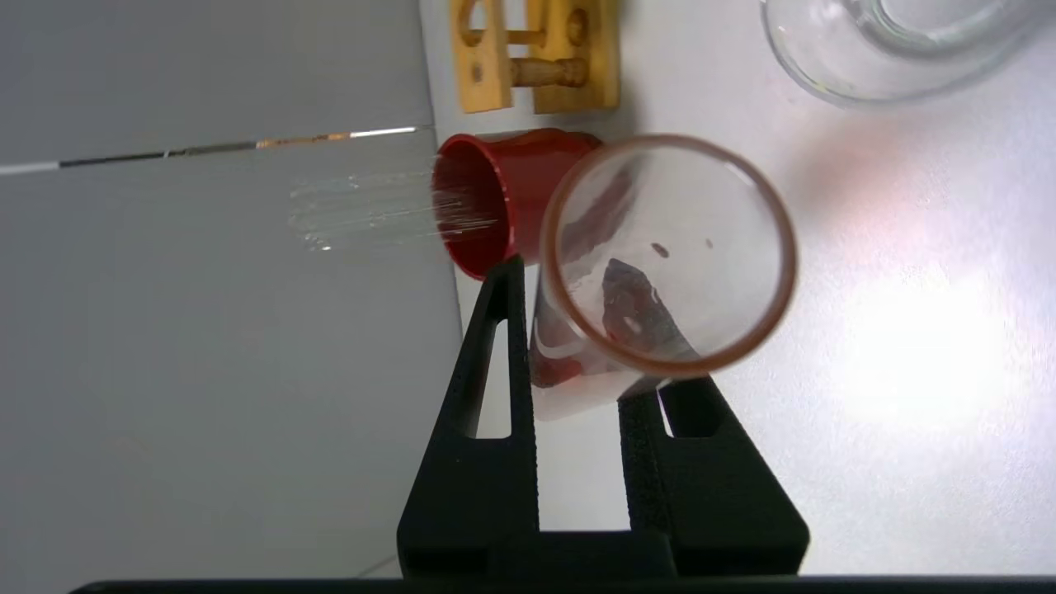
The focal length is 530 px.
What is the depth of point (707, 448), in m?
0.079
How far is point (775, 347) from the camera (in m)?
0.271
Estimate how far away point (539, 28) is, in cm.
31.8
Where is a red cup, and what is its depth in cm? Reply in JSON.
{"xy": [500, 172], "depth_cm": 26.3}
